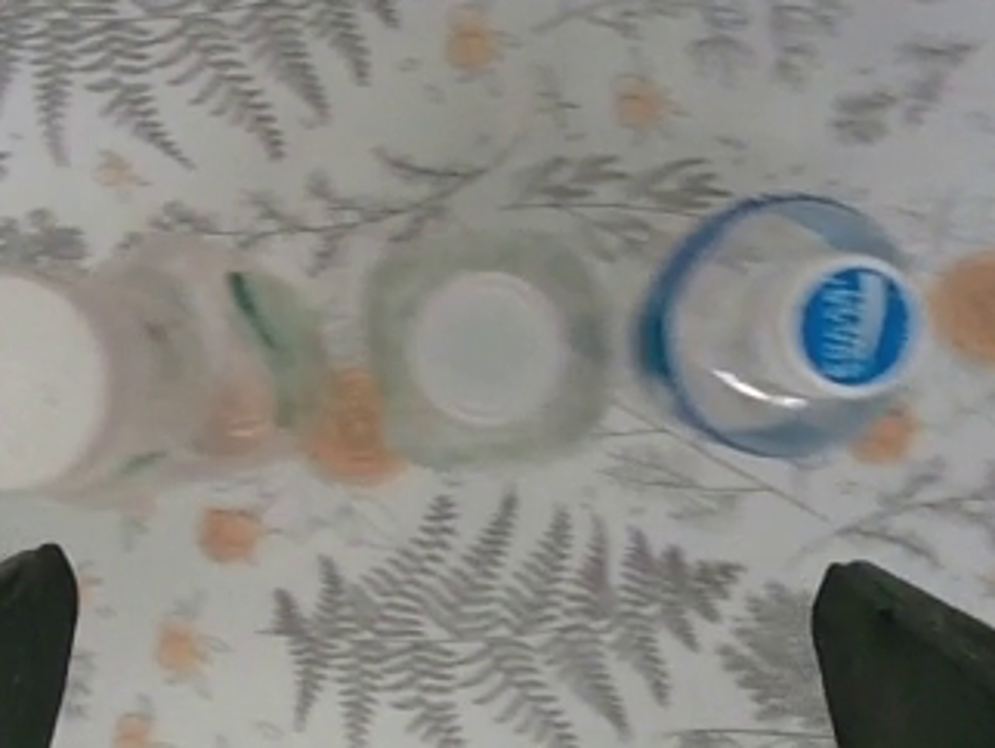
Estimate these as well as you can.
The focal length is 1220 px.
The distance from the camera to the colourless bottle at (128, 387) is 8 inches.
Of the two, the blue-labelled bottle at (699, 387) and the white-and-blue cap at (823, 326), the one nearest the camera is the white-and-blue cap.
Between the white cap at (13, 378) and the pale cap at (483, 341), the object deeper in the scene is the pale cap.
